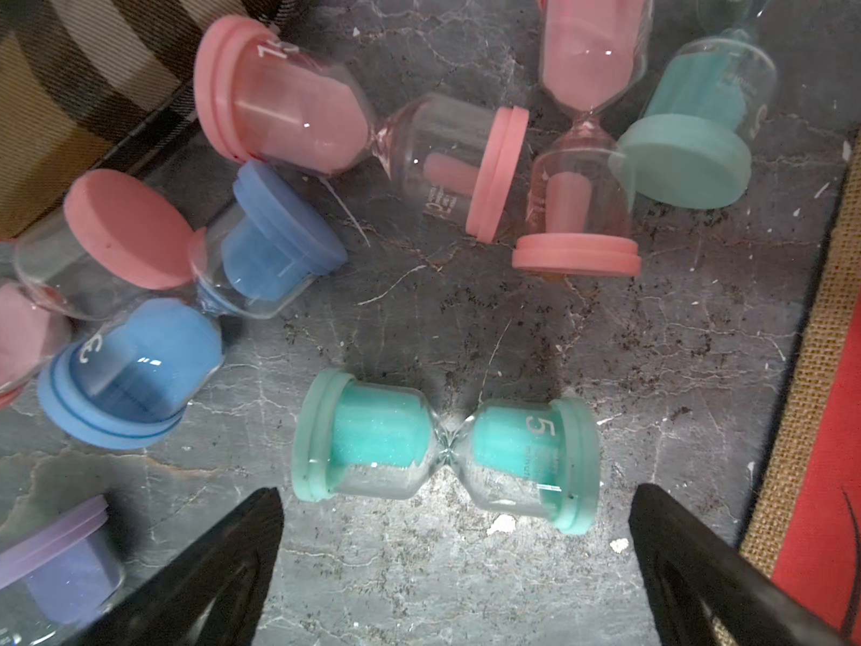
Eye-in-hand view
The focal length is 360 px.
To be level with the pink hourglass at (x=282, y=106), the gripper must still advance 7.6 cm.
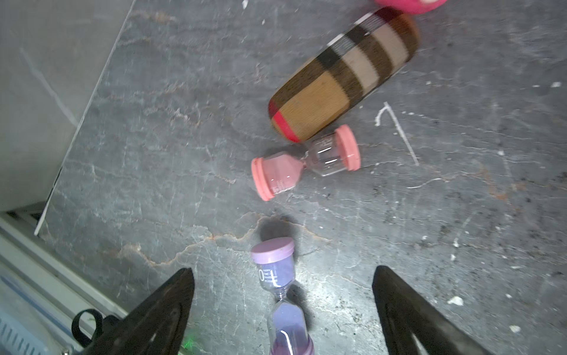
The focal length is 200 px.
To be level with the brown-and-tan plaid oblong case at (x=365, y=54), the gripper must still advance 14.5 cm.
